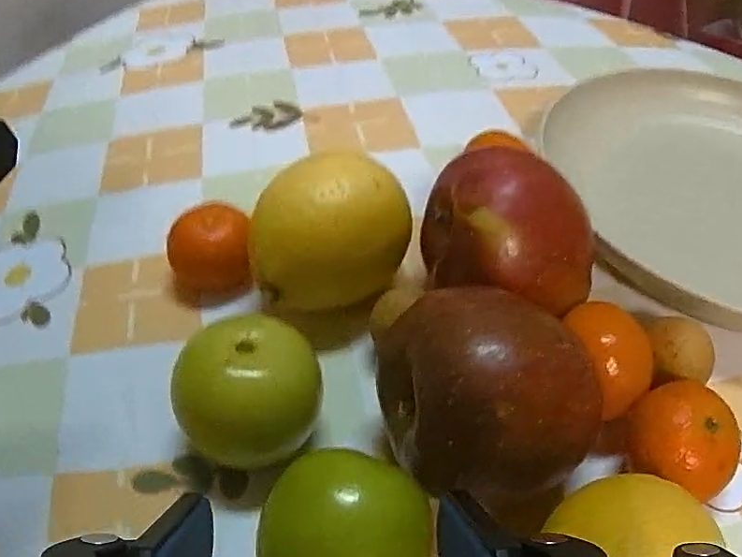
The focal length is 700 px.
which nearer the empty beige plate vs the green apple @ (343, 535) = the green apple
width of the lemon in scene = 6 centimeters
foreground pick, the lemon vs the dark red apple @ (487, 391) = the dark red apple
